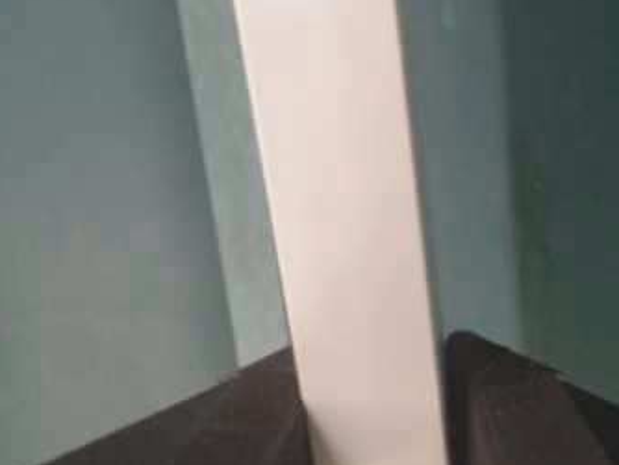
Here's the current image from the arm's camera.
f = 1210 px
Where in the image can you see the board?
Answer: x=306, y=80
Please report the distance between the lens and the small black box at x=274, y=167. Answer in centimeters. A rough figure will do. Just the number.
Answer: Not visible
